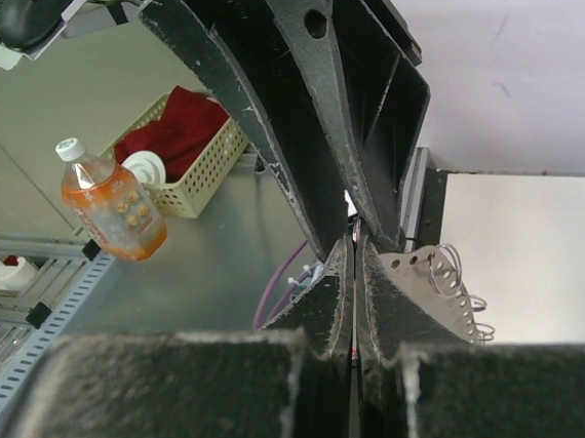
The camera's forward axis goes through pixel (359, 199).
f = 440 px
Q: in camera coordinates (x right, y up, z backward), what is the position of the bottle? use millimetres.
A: (-339, 1, -591)
